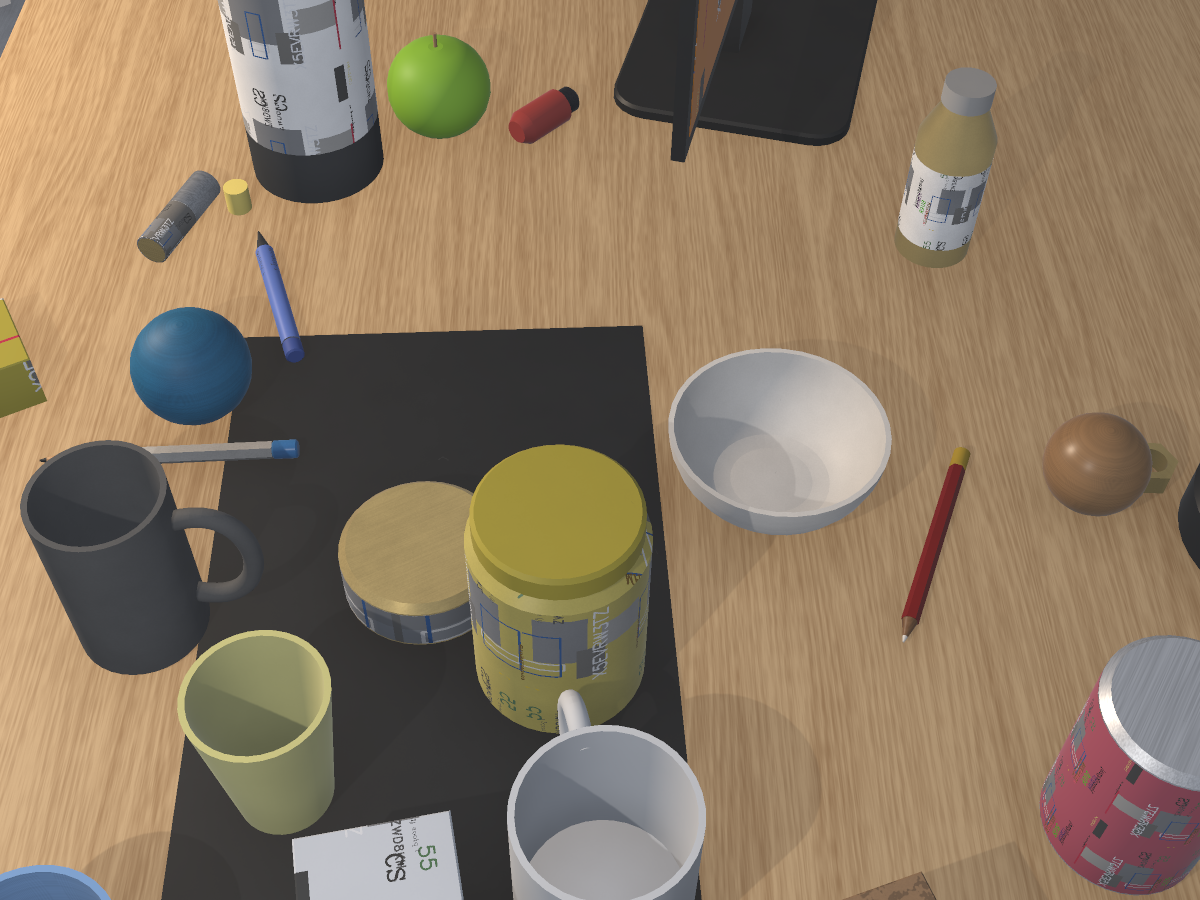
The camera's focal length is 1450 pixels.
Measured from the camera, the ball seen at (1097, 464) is 30 in away.
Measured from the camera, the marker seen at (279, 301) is 35 in away.
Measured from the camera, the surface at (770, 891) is 26 in away.
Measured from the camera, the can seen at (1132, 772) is 23 in away.
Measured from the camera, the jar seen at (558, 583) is 24 in away.
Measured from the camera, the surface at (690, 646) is 29 in away.
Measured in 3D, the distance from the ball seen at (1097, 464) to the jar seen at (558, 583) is 13 in.
